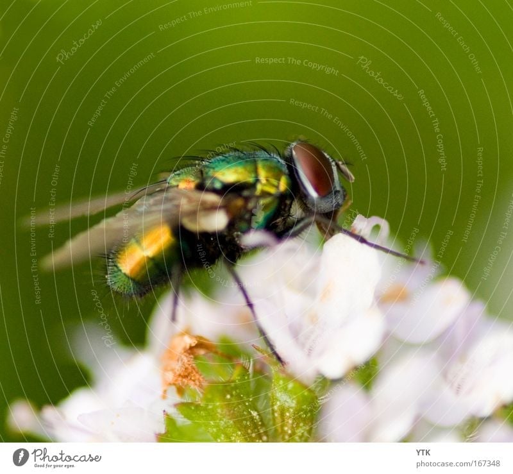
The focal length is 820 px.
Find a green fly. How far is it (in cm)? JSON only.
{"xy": [210, 215], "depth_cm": 2.7}
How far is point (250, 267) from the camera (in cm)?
2.8
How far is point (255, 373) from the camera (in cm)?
2.8
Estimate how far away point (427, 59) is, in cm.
2.9
